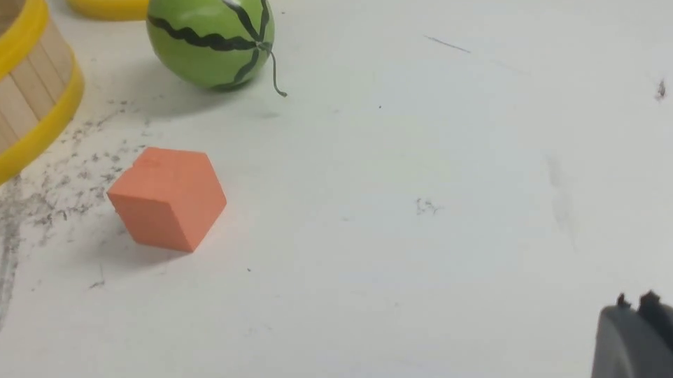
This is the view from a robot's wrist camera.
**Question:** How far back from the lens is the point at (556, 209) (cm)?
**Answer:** 29.4 cm

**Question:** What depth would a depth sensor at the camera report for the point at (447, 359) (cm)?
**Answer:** 24.8 cm

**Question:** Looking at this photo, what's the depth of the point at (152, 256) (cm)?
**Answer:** 32.5 cm

